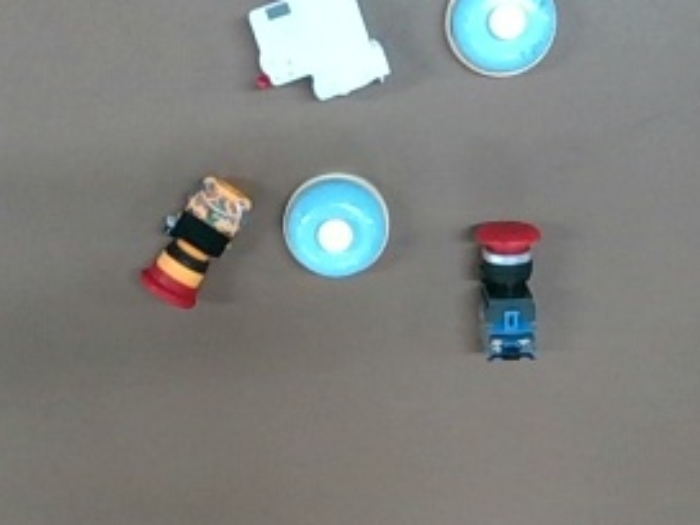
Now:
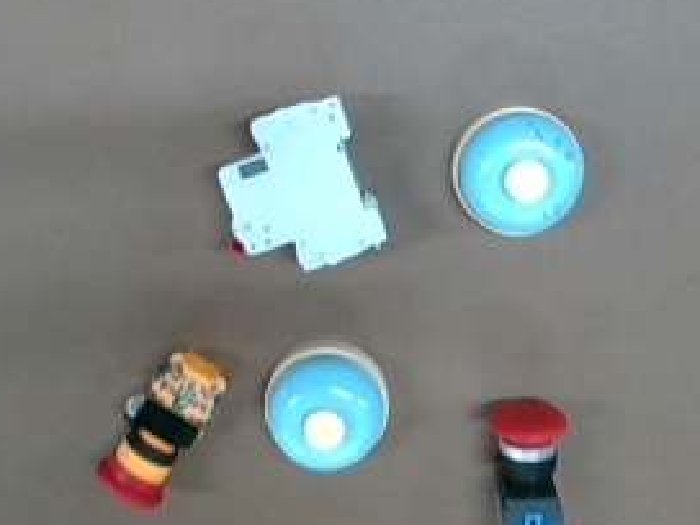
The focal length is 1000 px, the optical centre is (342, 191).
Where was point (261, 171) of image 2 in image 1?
[284, 13]
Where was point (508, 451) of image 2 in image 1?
[490, 258]
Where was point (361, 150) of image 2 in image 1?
[369, 0]
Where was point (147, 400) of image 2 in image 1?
[185, 214]
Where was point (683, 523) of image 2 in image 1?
[639, 330]
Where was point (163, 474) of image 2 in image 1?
[197, 280]
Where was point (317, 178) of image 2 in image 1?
[332, 20]
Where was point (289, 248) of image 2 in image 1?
[307, 80]
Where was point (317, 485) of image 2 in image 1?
[328, 290]
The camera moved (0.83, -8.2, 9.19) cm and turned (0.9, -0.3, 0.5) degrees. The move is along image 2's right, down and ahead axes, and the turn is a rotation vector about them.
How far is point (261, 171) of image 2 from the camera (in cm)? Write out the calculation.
Match in image 1: (284, 13)
Lens distortion: small
Without the rotation = (284, 13) rotated by (-0.9, 0.3, -0.5) degrees = (288, 30)
Parallax in y = 30 - 171 = -141 px
Pixels from centre = 30 - 191 = -161 px
Depth = (focal length * move down - pixels from centre * move ahead) / parallax = (1000 * (-8.2) - (-161) * 9.19) / (-141) = (-8200 - (-1479.59)) / (-141) = -6720.41 / (-141) = 47.7 cm
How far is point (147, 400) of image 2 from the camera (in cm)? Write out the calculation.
Match in image 1: (185, 214)
Lens distortion: small
Without the rotation = (185, 214) rotated by (-0.9, 0.3, -0.5) degrees = (191, 231)
Parallax in y = 231 - 400 = -169 px
Pixels from centre = 231 - 191 = 40 px
Depth = (focal length * move down - pixels from centre * move ahead) / parallax = (1000 * (-8.2) - 40 * 9.19) / (-169) = (-8200 - 367.6) / (-169) = -8567.6 / (-169) = 50.7 cm
